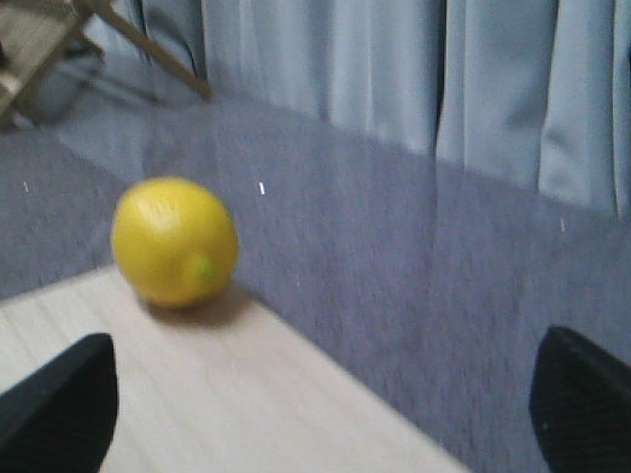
> From where the camera stands, is pixel (331,450) or pixel (222,288) closer?
Pixel (331,450).
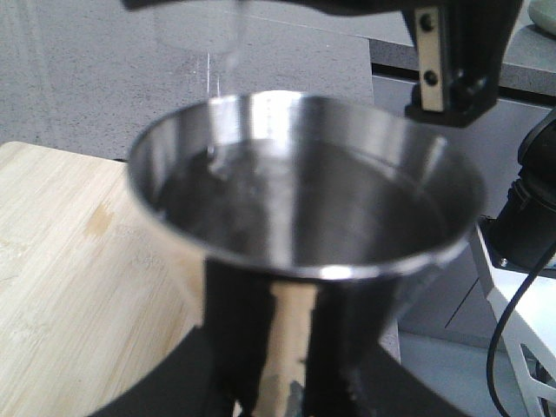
> From where the camera stands, is pixel (198,52) or pixel (153,115) closer?
Pixel (153,115).
